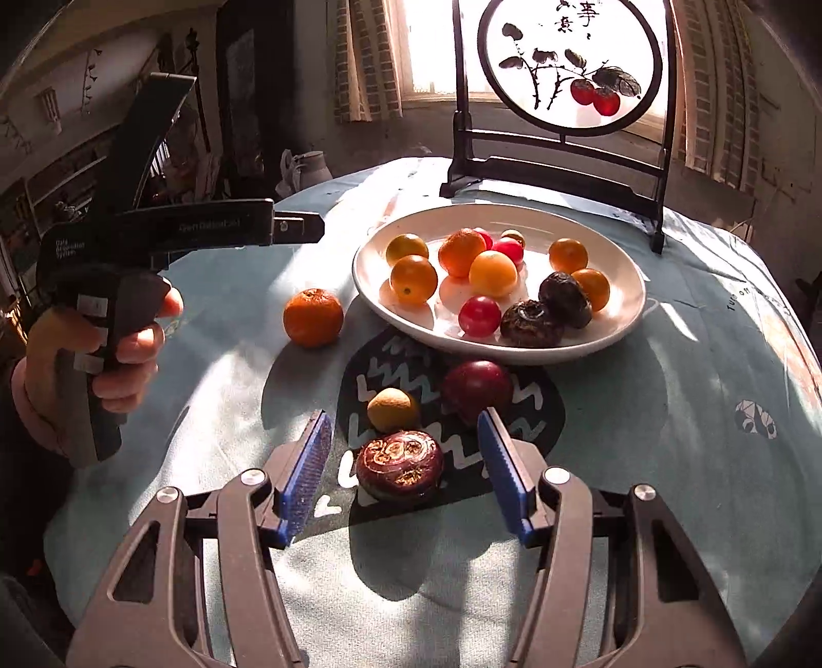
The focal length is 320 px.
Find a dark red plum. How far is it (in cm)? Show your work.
Position in the image: (476, 388)
Opposite edges: (448, 405), (508, 372)
Size in pixels = sqrt((508 - 448)^2 + (405 - 372)^2) = 68 px
True size ≈ 3.5 cm
Depth = focal length * true size / size in pixels = 320 * 3.5 / 68 = 16.5 cm
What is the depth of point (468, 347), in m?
0.170
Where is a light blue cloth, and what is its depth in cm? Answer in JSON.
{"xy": [668, 411], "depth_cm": 15.4}
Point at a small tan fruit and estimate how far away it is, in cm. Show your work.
Position in the image: (391, 410)
Opposite edges: (367, 414), (418, 405)
Size in pixels = sqrt((418 - 367)^2 + (414 - 405)^2) = 52 px
True size ≈ 2.8 cm
Depth = focal length * true size / size in pixels = 320 * 2.8 / 52 = 17.2 cm
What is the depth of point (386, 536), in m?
0.128
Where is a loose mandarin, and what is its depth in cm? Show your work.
Position in the image: (312, 317)
Opposite edges: (313, 288), (313, 348)
Size in pixels = 348 - 288 = 60 px
True size ≈ 4.4 cm
Depth = focal length * true size / size in pixels = 320 * 4.4 / 60 = 23.5 cm
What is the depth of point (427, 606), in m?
0.100
